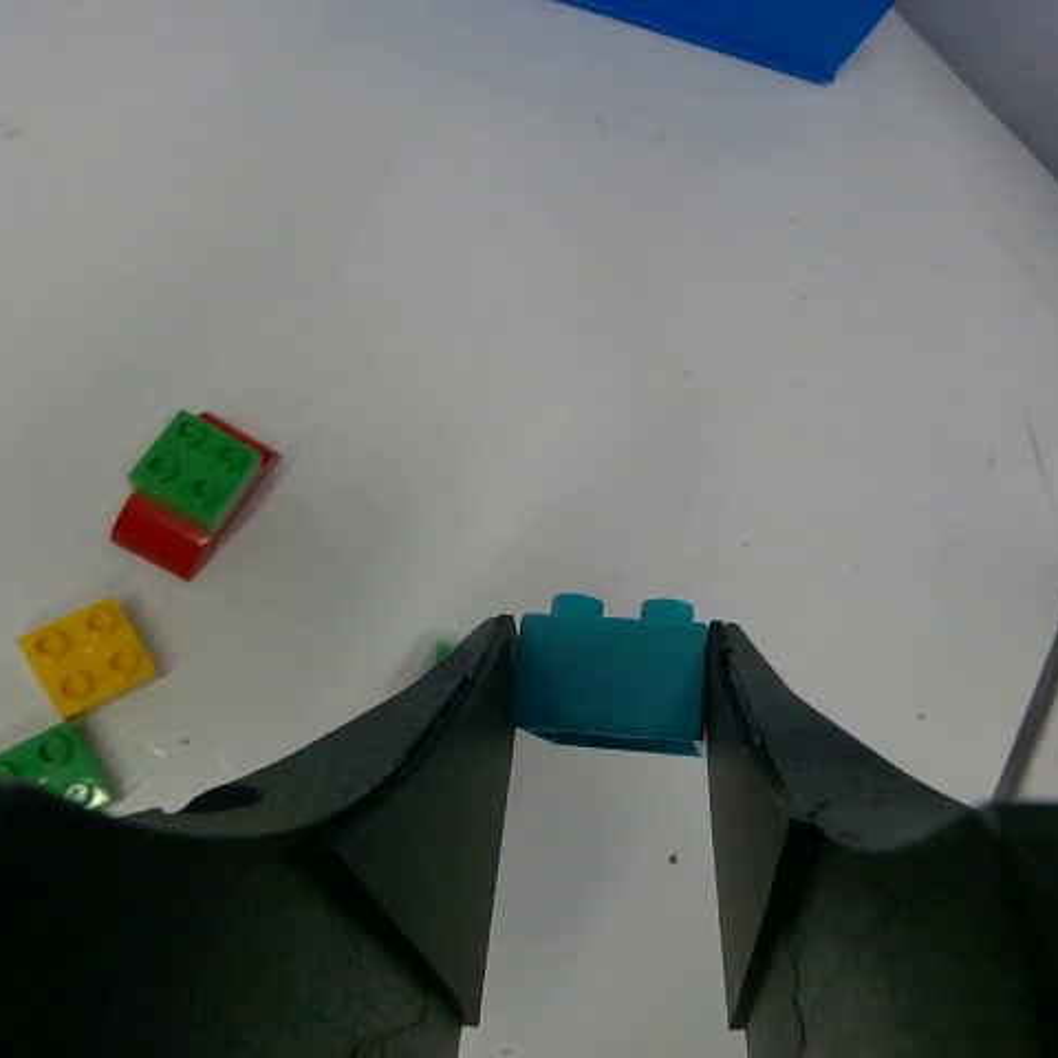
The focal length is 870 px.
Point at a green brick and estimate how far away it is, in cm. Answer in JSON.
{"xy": [195, 472], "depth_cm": 30.5}
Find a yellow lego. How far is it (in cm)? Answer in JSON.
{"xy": [87, 660], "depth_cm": 29.2}
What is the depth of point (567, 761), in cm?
37.2
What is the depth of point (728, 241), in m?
0.49
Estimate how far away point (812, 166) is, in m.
0.54
